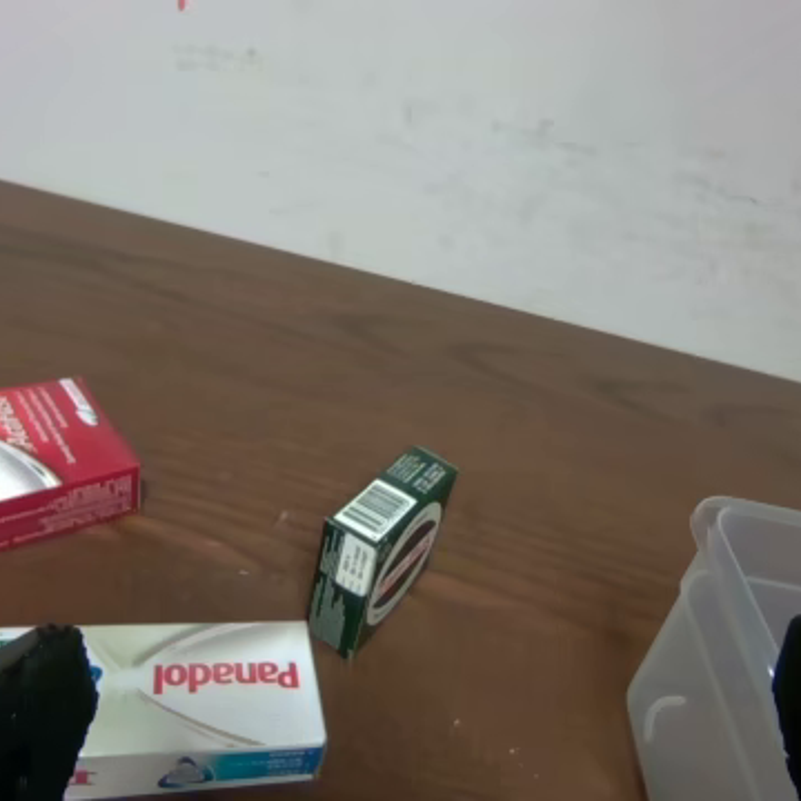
Q1. Which way must the camera pan, left or right, for the red box at 3,466 to leave the frame without ever passing the middle?
A1. right

Q2. Gust hitting the white box at 205,724 on its centre-facing side: would it move left or right in the photo?
A2. left

